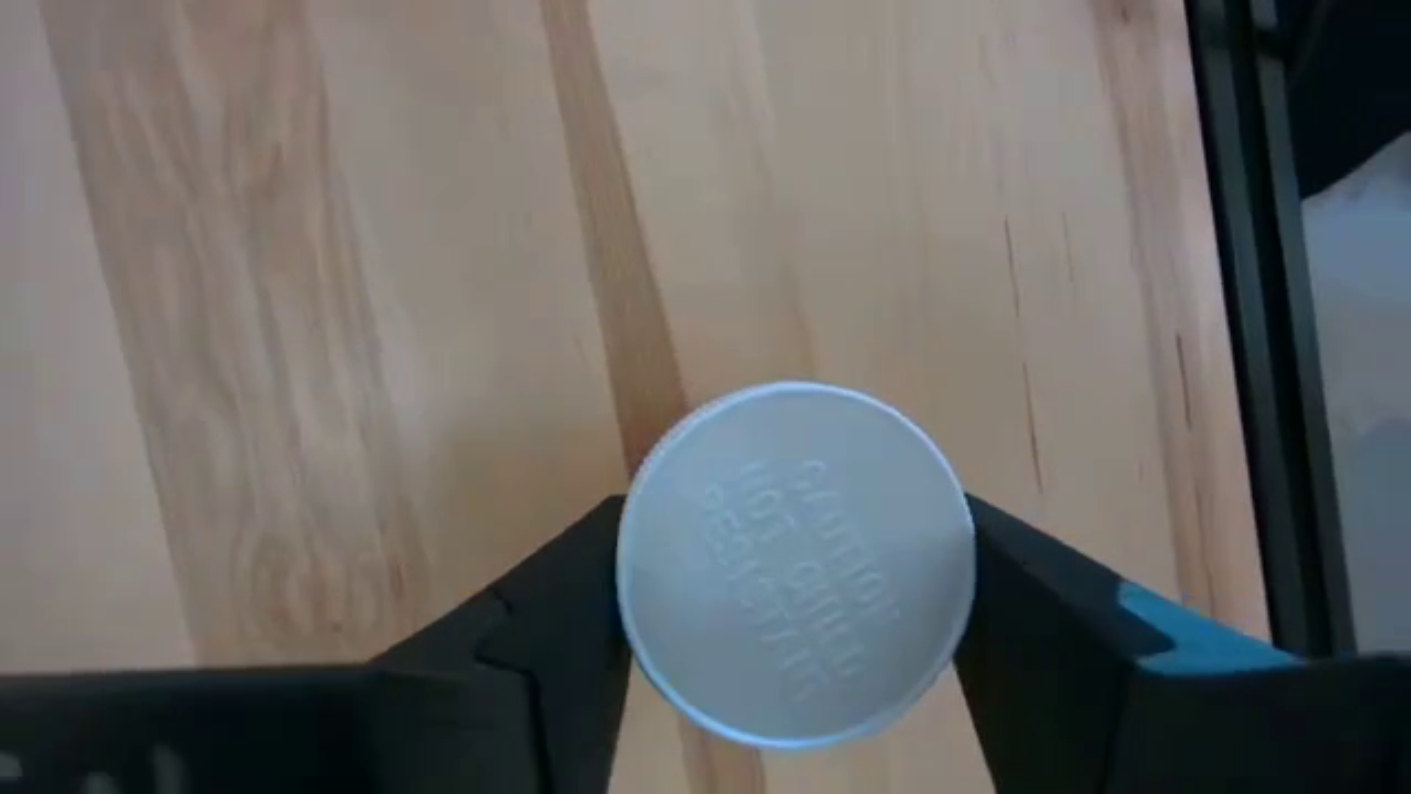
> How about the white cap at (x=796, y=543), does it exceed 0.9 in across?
Yes.
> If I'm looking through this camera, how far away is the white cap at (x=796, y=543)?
Around 3.4 in.
